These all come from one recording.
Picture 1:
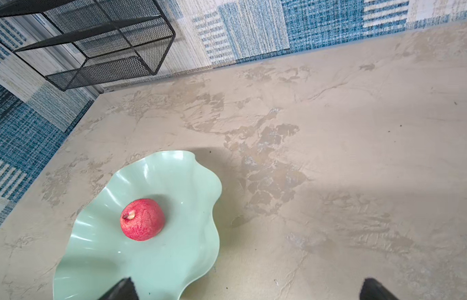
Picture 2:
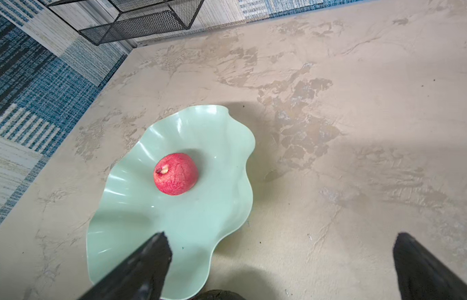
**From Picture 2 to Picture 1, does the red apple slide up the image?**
No.

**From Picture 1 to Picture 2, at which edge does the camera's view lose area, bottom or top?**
Top.

